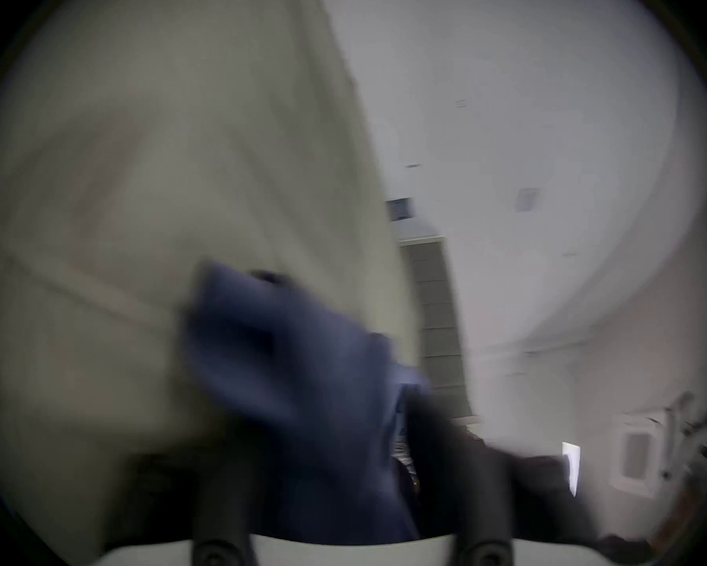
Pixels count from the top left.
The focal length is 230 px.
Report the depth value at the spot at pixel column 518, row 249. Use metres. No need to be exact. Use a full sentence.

Looking through the camera, the spot at pixel column 518, row 249 is about 1.62 metres away.

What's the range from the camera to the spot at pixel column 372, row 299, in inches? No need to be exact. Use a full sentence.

From the lens, the spot at pixel column 372, row 299 is about 14 inches away.

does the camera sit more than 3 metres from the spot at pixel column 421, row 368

no

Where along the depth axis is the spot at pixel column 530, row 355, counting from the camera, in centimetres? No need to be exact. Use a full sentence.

In camera coordinates, the spot at pixel column 530, row 355 has a depth of 284 centimetres.

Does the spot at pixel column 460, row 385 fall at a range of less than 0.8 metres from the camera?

no

